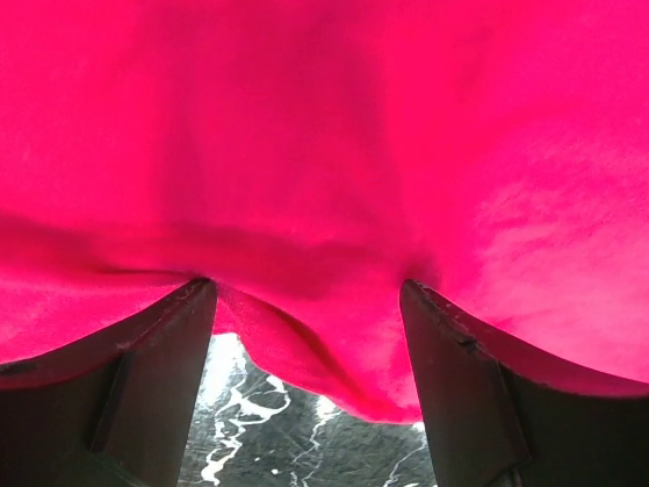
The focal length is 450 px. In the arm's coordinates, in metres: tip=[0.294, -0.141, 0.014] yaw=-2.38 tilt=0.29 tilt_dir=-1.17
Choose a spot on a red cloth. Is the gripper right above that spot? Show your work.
Red cloth: at (303, 128)
Spot straight below the gripper: (305, 290)
Error right in the image ~ -0.001 m
Error up in the image ~ 0.056 m
Image right, in the arm's axes = (cos(yaw), sin(yaw)) = (cos(-2.38), sin(-2.38)) = (-0.724, -0.690)
Image up, in the arm's axes = (-sin(yaw), cos(yaw)) = (0.690, -0.724)
Move = error right * image right + error up * image up = -0.001 * (-0.724, -0.690) + 0.056 * (0.690, -0.724) = (0.039, -0.040) m
New position = tip + move = (0.294, -0.141) + (0.039, -0.040) = (0.333, -0.181) m
Length of the move = sqrt(0.039**2 + (-0.040)**2) = 0.056 m
Lined up (within 0.02 m)? 0.056 >= 0.02, so no
